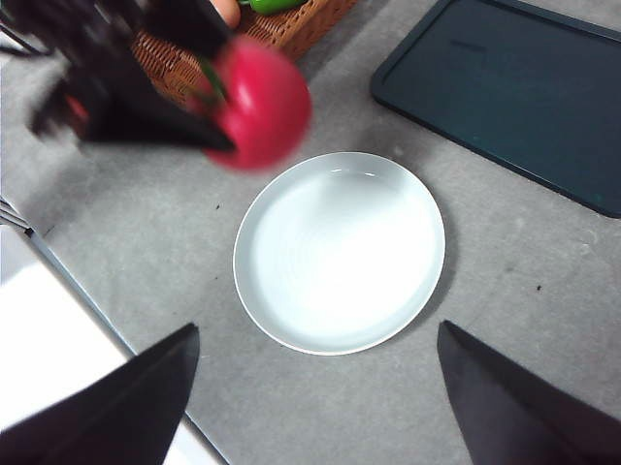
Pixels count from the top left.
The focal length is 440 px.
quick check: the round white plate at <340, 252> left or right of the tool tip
Right.
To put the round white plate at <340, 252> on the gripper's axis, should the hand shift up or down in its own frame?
Down.
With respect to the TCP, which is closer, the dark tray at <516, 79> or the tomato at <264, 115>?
The tomato.
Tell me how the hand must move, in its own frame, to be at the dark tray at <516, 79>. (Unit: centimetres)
Right by 18.2 cm, then up by 5.6 cm, then forward by 32.1 cm.
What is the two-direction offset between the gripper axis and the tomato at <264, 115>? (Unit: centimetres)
Left by 2.8 cm, then up by 4.7 cm.
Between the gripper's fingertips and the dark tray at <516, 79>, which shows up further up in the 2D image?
The dark tray at <516, 79>.
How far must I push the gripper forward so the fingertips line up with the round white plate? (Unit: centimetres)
24.8 cm.
